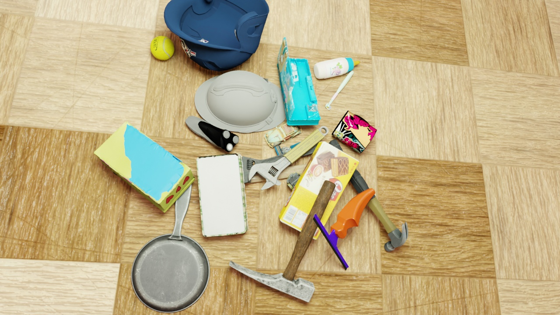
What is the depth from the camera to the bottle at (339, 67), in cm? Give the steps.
Opposite edges: (314, 72), (359, 61)
Real size across the line of sight: about 14.2 cm
Size in pixels = sqrt((359 - 314)^2 + (72 - 61)^2) = 46 px
Focal length: about 400 px
Distance from the camera = focal length * real size / size in pixels = 400 * 14.2 / 46 = 123.5 cm
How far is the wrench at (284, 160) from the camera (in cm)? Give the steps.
Opposite edges: (247, 177), (327, 133)
Real size across the line of sight: about 24.8 cm
Size in pixels = sqrt((327 - 247)^2 + (177 - 133)^2) = 91 px
Distance from the camera = focal length * real size / size in pixels = 400 * 24.8 / 91 = 109.0 cm
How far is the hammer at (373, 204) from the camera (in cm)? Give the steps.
Opposite edges: (336, 139), (394, 249)
Real size across the line of sight: about 33.5 cm
Size in pixels = sqrt((394 - 336)^2 + (249 - 139)^2) = 124 px
Distance from the camera = focal length * real size / size in pixels = 400 * 33.5 / 124 = 108.1 cm
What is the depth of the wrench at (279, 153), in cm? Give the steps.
Opposite edges: (243, 176), (316, 143)
Real size across the line of sight: about 21.7 cm
Size in pixels = sqrt((316 - 243)^2 + (176 - 143)^2) = 80 px
Distance from the camera = focal length * real size / size in pixels = 400 * 21.7 / 80 = 108.5 cm
